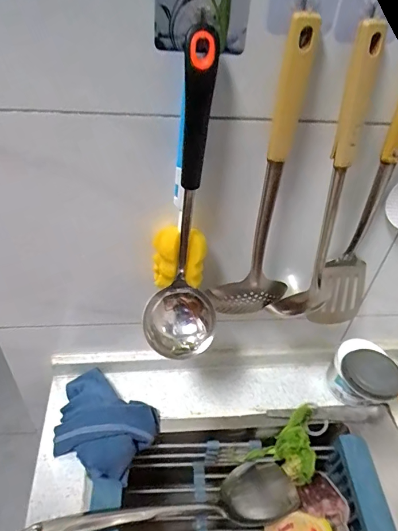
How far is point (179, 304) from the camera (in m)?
0.354
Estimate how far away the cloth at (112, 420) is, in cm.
55.4
